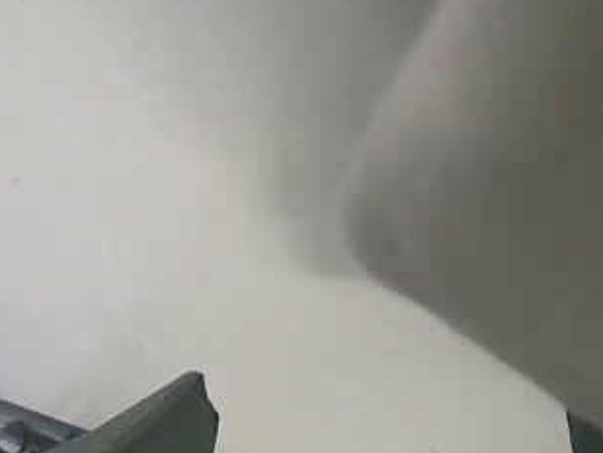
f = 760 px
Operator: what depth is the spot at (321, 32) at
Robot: Approximately 0.117 m.
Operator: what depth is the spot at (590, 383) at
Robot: Approximately 0.126 m.
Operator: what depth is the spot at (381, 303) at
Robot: Approximately 0.165 m.
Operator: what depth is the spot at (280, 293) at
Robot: Approximately 0.191 m.
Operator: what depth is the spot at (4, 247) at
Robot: Approximately 0.292 m.
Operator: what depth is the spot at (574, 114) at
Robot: Approximately 0.095 m.
